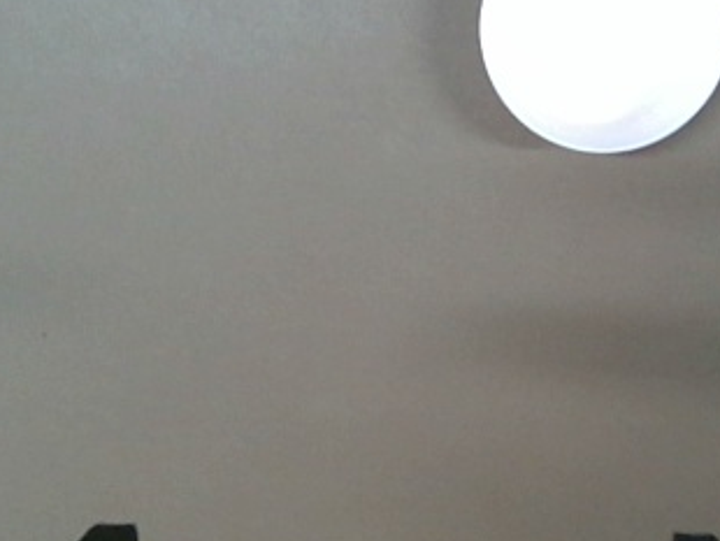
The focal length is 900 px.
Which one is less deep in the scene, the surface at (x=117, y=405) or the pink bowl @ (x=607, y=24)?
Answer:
Should be the pink bowl @ (x=607, y=24).
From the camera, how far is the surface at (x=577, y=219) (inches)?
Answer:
Somewhere near 18.7 inches.
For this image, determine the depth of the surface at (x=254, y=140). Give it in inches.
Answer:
It's about 19.3 inches away.
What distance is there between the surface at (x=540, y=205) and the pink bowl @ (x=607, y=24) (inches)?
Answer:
Approximately 4.0 inches.
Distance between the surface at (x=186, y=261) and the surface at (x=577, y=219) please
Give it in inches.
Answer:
It's about 8.4 inches.
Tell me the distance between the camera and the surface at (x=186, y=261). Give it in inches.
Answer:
20.0 inches.
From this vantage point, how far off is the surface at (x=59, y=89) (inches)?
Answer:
Around 19.6 inches.
